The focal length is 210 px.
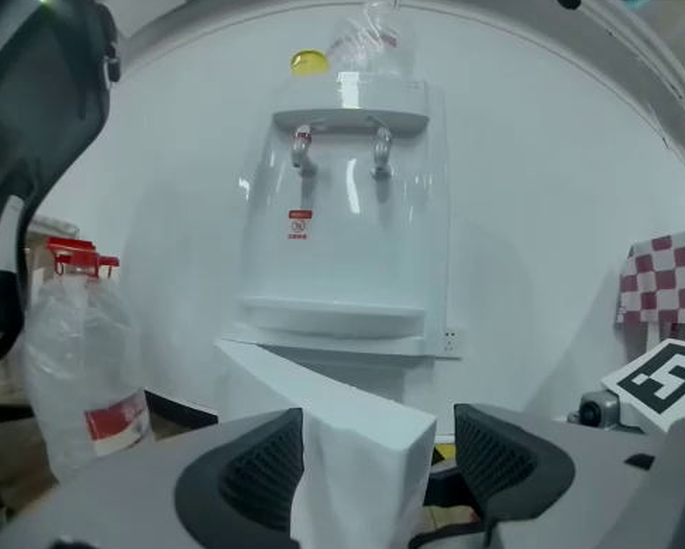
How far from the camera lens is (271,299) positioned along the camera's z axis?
0.765ft

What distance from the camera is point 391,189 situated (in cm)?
29.7

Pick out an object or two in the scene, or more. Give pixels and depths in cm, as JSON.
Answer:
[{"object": "red-white sticker", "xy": [299, 222], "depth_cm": 30.5}]

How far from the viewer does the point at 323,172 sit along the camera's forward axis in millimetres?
314

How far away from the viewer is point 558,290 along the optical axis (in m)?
0.447

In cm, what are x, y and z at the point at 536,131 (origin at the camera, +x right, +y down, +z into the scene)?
(68.8, -58.1, 54.0)

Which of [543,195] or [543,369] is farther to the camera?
[543,195]

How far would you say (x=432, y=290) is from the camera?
24.1 cm

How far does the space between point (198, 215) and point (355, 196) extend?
604 millimetres

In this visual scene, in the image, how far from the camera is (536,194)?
505 millimetres

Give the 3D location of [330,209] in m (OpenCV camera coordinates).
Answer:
(-0.018, -0.092, 0.304)

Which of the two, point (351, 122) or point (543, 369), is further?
point (543, 369)

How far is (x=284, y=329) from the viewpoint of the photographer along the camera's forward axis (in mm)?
247

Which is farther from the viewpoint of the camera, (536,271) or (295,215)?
(536,271)

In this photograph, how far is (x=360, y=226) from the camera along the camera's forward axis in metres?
0.293

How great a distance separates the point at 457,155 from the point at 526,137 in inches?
13.06

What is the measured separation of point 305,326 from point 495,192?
64.9 cm

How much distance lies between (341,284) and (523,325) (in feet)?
1.789
